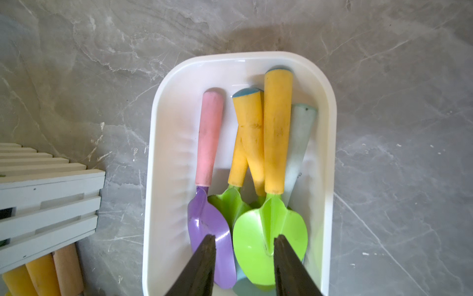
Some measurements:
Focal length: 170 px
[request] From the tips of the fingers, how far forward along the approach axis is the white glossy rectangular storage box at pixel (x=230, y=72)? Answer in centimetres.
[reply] 11.6 centimeters
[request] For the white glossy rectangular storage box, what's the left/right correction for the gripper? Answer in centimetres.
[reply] left: 1.2 centimeters
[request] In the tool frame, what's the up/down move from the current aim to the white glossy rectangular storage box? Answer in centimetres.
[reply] up: 7.8 centimeters
